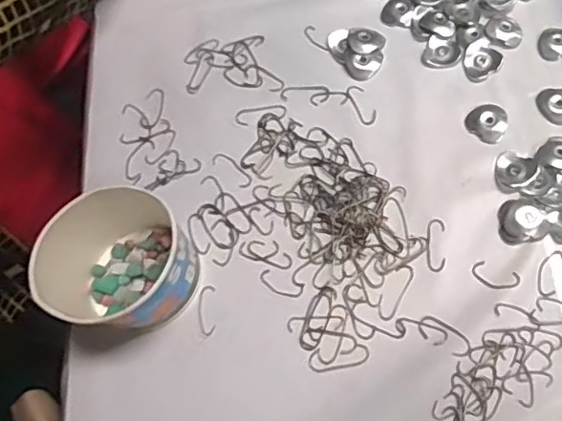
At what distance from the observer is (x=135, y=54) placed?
1.969 feet

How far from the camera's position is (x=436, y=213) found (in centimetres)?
47.0

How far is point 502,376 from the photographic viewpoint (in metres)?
0.42

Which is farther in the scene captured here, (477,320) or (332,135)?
(332,135)

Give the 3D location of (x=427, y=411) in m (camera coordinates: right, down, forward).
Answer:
(0.107, 0.144, 0.424)

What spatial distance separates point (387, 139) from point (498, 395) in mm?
225

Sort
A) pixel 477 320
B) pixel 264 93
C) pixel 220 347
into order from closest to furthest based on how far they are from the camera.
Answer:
pixel 477 320, pixel 220 347, pixel 264 93

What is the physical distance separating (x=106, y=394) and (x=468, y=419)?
26.1 centimetres

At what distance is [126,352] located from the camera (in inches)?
19.57

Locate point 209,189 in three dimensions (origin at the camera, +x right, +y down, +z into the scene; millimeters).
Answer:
(-53, -19, 532)

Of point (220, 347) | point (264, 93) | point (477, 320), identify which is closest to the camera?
point (477, 320)

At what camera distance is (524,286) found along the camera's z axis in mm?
432

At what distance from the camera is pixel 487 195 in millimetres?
464

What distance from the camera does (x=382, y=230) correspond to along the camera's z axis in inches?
18.85

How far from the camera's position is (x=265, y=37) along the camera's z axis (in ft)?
1.90

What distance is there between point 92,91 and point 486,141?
362mm

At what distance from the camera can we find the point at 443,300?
44.7 centimetres

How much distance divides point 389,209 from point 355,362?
0.12 m

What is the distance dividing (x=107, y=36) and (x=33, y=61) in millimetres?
276

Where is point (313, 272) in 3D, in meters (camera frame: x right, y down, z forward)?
(0.029, 0.048, 0.482)

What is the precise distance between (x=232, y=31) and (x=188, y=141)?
12.1 cm

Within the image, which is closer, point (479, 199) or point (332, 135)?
point (479, 199)

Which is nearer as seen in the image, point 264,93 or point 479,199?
point 479,199
